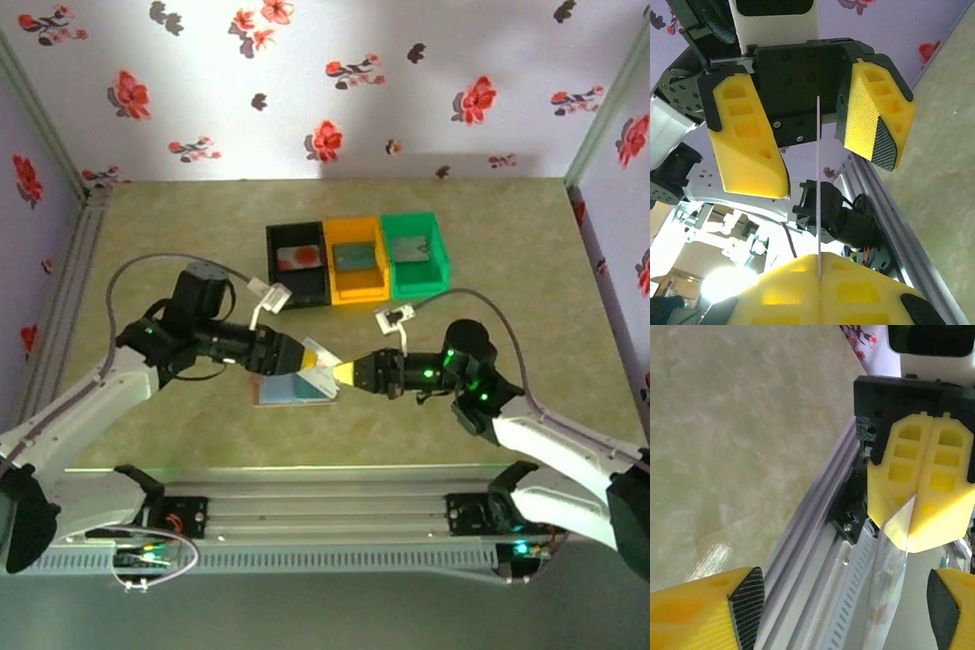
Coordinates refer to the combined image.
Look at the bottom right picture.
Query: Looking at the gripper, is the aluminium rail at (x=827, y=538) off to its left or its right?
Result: left
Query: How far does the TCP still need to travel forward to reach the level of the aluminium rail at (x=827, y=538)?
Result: 261 millimetres
